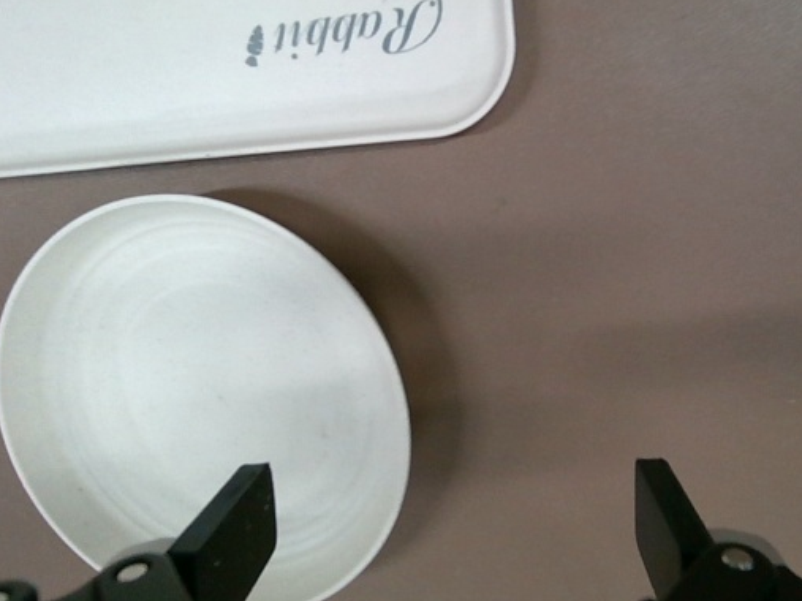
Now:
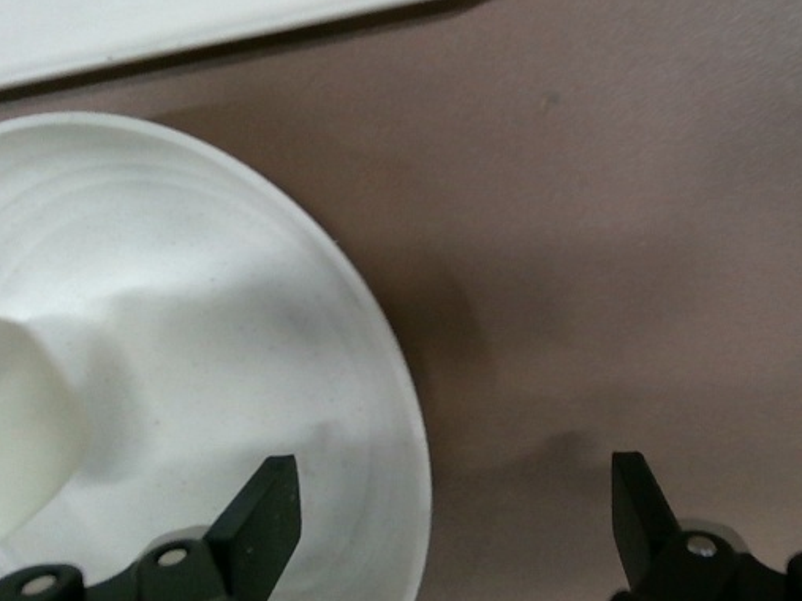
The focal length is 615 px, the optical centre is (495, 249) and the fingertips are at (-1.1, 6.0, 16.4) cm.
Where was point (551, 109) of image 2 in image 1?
[503, 208]
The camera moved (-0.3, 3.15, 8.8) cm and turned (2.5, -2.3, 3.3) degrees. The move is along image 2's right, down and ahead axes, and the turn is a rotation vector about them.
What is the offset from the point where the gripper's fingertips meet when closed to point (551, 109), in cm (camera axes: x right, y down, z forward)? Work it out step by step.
Match in image 1: (503, 208)
Lens distortion: small
Without the rotation = (503, 208) rotated by (-2.5, 2.3, -3.3) degrees = (526, 234)
Parallax in y = 234 - 109 = 125 px
Pixels from centre = 234 - 249 = -15 px
Depth = (focal length · move down - pixels from centre · move ahead) / parallax = (615 · 3.15 - (-15) · 8.8) / 125 = (1937.25 - (-132)) / 125 = 2069.25 / 125 = 16.6 cm
Right of the camera = (x - centre x) · depth / focal length = (551 - 495) · 16.6 / 615 = 1.5 cm
Down from the camera = (y - centre y) · depth / focal length = (109 - 249) · 16.6 / 615 = -3.8 cm
From the fingertips = (right, down, depth) - fingertips = (1.5, -3.8, 16.6) - (-1.1, 6.0, 16.4) = (2.6, -9.8, 0.2) cm
Between the fingers? no
